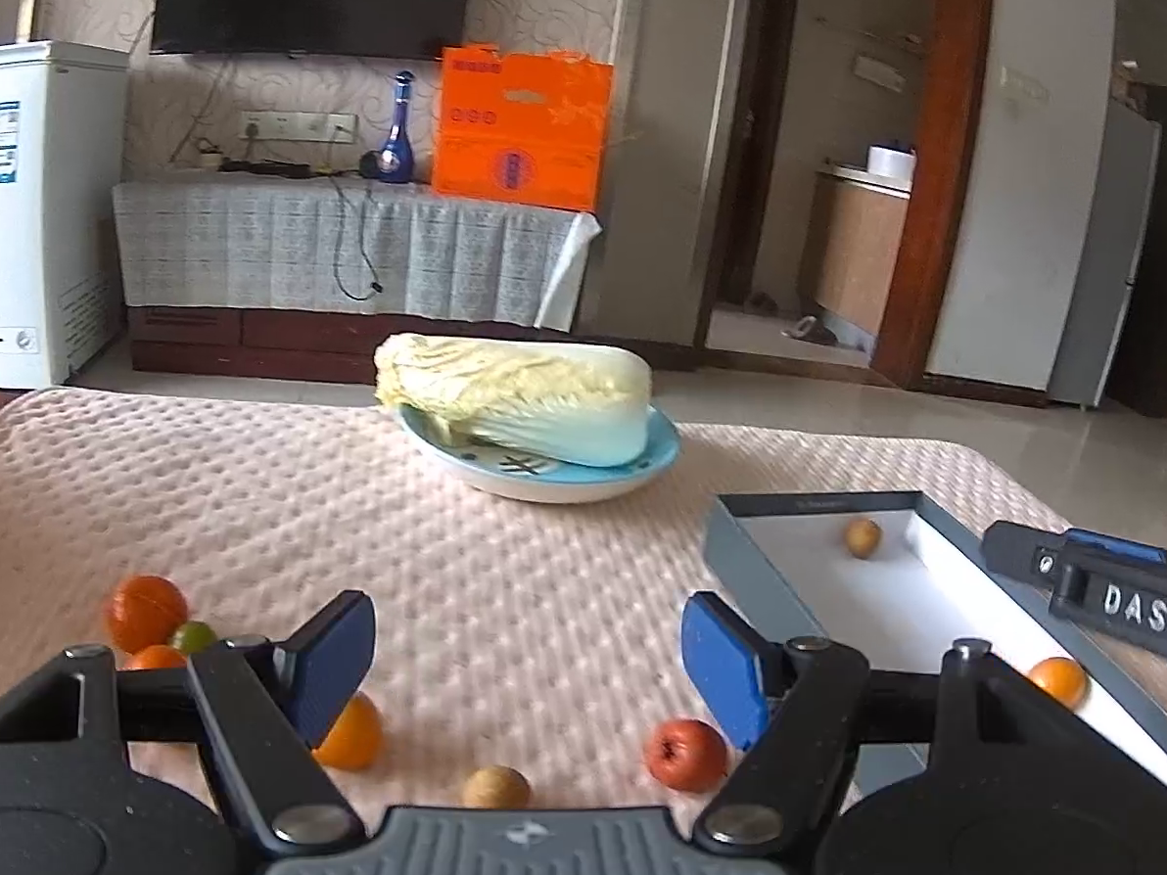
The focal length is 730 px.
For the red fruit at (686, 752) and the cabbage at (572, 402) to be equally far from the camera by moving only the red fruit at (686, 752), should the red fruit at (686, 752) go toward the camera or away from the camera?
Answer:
away from the camera
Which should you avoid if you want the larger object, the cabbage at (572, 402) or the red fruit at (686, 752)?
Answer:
the red fruit
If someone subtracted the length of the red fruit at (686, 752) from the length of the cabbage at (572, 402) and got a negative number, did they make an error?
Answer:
yes
